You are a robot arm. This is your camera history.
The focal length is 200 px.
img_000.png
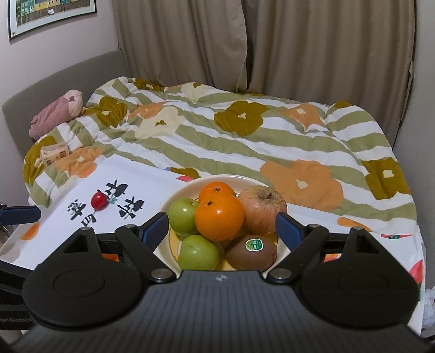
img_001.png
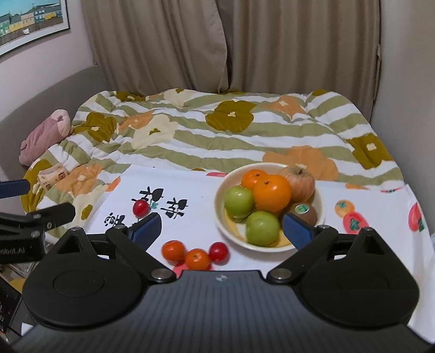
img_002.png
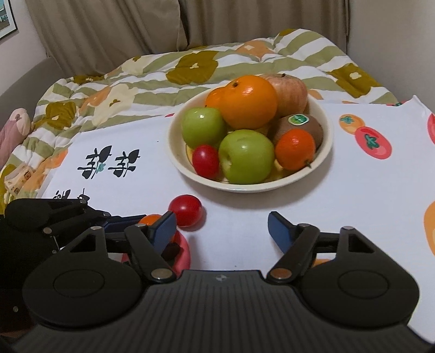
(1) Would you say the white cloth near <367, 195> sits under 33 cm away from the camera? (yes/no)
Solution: Yes
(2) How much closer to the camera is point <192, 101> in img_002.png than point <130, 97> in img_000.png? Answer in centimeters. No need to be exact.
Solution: 92 cm
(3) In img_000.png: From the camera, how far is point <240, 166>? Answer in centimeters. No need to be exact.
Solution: About 69 cm
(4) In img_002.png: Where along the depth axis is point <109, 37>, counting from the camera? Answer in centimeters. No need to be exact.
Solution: About 101 cm
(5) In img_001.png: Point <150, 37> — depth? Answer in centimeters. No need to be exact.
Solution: About 116 cm
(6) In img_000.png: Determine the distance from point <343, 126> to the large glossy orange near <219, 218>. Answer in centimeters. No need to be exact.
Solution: About 90 cm
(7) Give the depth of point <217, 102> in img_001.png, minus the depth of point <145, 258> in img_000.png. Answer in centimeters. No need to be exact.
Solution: 106 cm
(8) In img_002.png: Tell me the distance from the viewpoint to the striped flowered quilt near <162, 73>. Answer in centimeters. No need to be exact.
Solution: About 87 cm
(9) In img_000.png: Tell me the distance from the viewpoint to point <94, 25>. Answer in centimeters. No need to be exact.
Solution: About 109 cm
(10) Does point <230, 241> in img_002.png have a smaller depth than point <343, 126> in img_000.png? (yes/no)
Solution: Yes
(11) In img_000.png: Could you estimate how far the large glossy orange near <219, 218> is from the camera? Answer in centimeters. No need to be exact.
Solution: About 22 cm
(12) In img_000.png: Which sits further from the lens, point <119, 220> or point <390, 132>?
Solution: Point <390, 132>
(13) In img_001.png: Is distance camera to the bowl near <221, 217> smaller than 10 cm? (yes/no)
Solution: No
